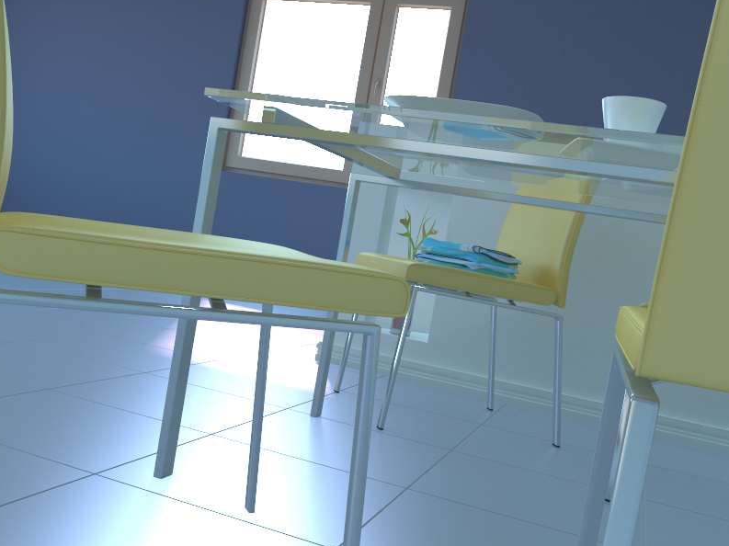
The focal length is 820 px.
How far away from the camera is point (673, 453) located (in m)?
2.14

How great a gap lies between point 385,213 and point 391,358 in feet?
1.53

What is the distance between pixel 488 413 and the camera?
2.25 metres

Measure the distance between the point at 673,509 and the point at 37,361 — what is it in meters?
1.42

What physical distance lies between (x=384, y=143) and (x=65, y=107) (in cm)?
513

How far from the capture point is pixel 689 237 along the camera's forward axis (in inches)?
27.7

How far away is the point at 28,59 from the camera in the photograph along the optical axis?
579 centimetres

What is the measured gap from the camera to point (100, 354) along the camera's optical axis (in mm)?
2121

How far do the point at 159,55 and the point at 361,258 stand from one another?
387 cm

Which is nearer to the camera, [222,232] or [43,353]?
[43,353]

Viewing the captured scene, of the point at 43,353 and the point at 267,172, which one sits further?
the point at 267,172

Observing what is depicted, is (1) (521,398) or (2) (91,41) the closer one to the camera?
(1) (521,398)

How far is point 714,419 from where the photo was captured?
230 cm

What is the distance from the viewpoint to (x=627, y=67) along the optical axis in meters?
4.50

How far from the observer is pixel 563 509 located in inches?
57.2

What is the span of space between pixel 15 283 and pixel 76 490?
2.44 m

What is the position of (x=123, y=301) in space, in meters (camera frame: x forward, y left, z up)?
(0.71, 0.21, -0.02)

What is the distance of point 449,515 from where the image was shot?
4.29 feet

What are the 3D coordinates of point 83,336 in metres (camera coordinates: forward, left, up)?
(2.34, 0.82, -0.19)

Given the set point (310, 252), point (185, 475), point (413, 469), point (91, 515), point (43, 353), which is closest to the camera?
point (91, 515)

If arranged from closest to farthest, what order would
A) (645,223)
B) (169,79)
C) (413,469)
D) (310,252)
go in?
(413,469)
(645,223)
(310,252)
(169,79)

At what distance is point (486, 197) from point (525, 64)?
320cm

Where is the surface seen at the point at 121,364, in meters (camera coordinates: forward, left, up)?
(2.04, 0.61, -0.23)
